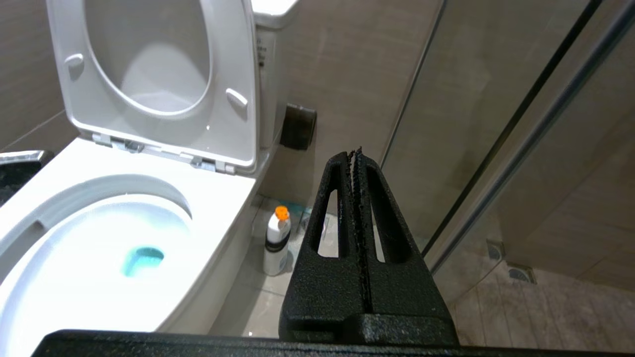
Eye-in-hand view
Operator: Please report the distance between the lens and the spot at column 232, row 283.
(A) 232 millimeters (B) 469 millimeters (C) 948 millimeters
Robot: C
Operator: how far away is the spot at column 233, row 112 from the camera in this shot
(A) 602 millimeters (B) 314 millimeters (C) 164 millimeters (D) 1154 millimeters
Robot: A
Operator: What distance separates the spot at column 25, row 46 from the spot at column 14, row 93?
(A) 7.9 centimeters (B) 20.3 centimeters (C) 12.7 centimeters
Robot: C
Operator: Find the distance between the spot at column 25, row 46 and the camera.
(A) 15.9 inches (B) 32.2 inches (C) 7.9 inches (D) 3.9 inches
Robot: B
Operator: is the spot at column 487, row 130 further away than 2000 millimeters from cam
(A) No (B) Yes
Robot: A
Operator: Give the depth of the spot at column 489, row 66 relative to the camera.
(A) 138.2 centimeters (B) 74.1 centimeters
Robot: B
